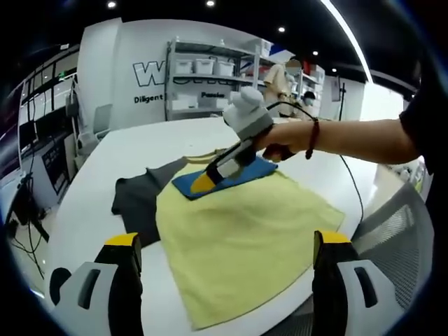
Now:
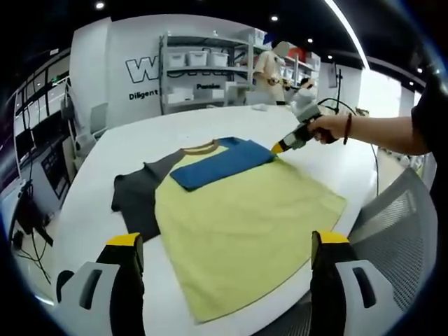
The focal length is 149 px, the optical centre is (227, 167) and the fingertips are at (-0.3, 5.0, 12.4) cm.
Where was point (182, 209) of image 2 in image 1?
[183, 217]
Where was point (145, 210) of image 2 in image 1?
[146, 215]
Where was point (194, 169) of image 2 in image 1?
[196, 178]
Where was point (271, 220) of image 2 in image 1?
[272, 232]
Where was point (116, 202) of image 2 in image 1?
[117, 205]
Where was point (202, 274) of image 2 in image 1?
[201, 281]
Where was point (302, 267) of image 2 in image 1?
[299, 277]
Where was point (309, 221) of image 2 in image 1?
[308, 233]
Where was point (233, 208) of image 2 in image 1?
[233, 219]
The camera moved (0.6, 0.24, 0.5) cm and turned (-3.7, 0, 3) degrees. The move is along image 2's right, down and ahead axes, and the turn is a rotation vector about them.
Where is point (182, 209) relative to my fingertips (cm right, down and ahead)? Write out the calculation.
Same point in image 1: (183, 217)
Lens distortion: small
With the camera's turn undone = (183, 217) rotated by (3.7, 0, -3) degrees = (186, 209)
Parallax in x = 186 - 182 = 4 px, too small to triangulate
Depth: about 25.4 cm
Right of the camera: about -8.2 cm
Down from the camera: about 7.5 cm
Offset = (right, down, depth) - fingertips = (-8.2, 7.5, 25.4) - (-0.3, 5.0, 12.4) = (-7.9, 2.5, 13.0) cm
If I closed now, would that point be between the fingertips? no
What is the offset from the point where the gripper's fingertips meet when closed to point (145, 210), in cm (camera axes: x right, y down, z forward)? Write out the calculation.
Same point in image 1: (146, 215)
Lens distortion: too large to triangulate
Depth: about 24.3 cm
Right of the camera: about -15.4 cm
Down from the camera: about 8.0 cm
Offset = (right, down, depth) - fingertips = (-15.4, 8.0, 24.3) - (-0.3, 5.0, 12.4) = (-15.1, 3.0, 11.9) cm
If I closed now, would that point be between the fingertips? no
